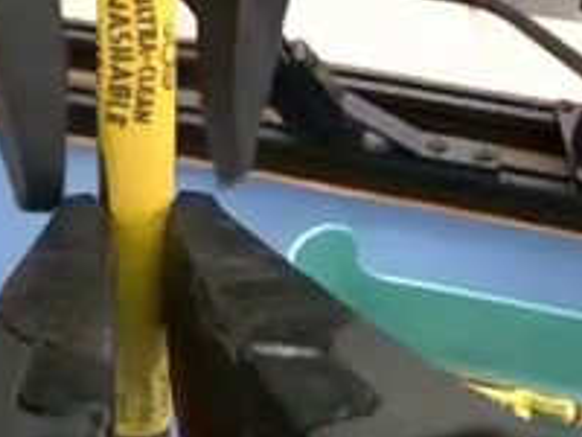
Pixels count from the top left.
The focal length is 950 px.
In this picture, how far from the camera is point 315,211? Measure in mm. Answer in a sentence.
The camera sees point 315,211 at a depth of 446 mm.
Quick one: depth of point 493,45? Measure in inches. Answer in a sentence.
Point 493,45 has a depth from the camera of 22.4 in.
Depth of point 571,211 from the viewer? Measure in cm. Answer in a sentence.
Point 571,211 is at a depth of 47.2 cm.
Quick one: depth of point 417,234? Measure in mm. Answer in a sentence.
Seen from the camera, point 417,234 lies at a depth of 451 mm.
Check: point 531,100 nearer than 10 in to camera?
no
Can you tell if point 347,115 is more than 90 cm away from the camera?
no
